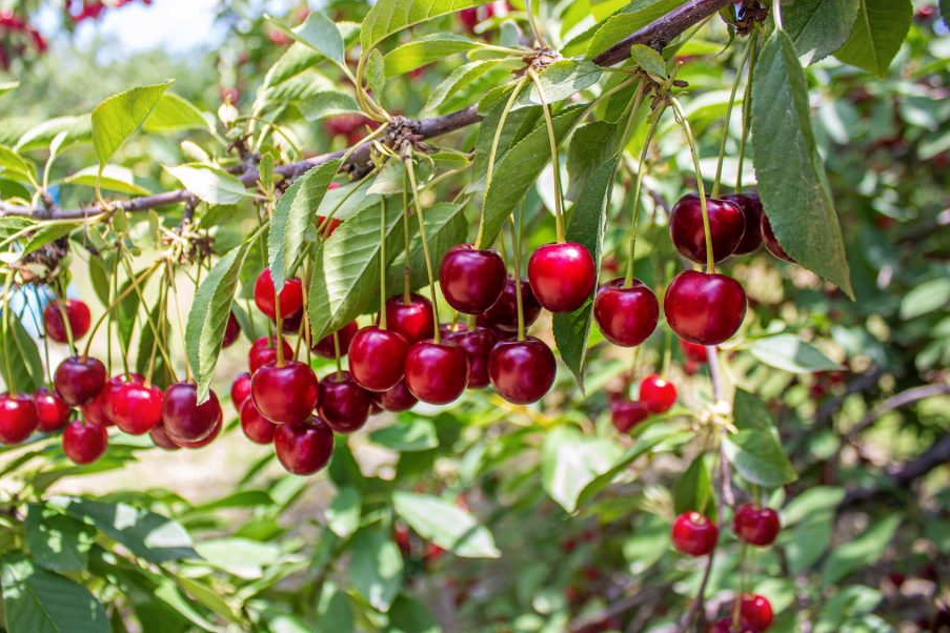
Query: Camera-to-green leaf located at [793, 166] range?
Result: roughly 0.278 m
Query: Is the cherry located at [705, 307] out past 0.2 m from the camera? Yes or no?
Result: yes
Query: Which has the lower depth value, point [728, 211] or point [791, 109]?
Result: point [791, 109]
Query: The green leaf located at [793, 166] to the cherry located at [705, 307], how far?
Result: roughly 0.054 m
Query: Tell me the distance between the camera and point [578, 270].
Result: roughly 0.316 m
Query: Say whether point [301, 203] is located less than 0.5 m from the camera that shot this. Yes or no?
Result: yes
